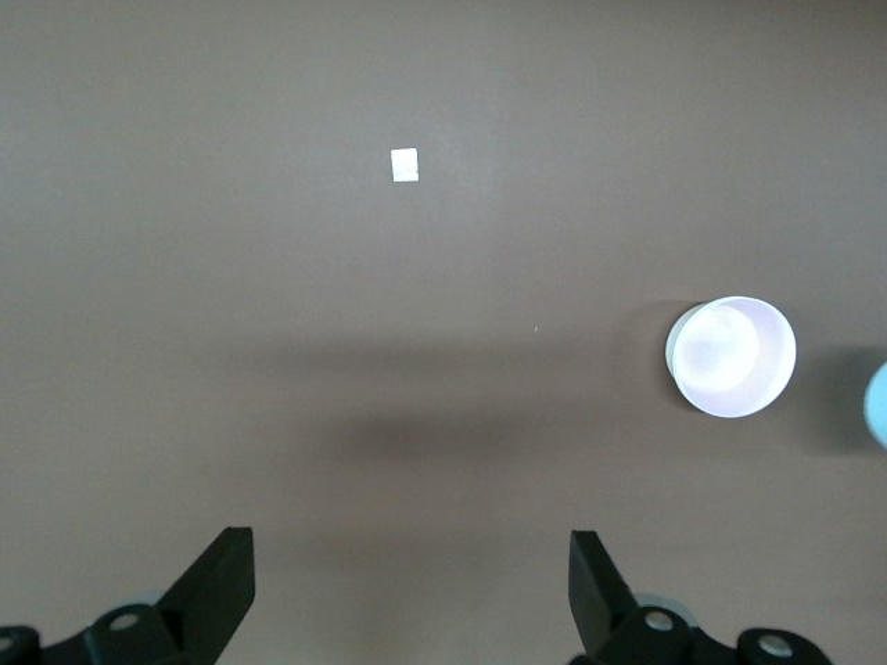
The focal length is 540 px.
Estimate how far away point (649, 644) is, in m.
0.097
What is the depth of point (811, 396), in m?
0.574
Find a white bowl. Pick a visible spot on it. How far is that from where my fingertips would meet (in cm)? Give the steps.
Where the fingertips would meet: pixel (414, 541), depth ≈ 16.4 cm
White bowl: pixel (731, 349), depth ≈ 56.0 cm
Forward = object depth - fingertip depth = 56.0 - 16.4 = 39.6 cm
Right of the fingertips ≈ 30.7 cm
Down from the fingertips ≈ -5.0 cm
Straight-line distance = √(forward² + right² + down²) = √(39.6² + 30.7² + (-5.0)²) = 50.4 cm
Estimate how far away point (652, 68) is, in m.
0.508
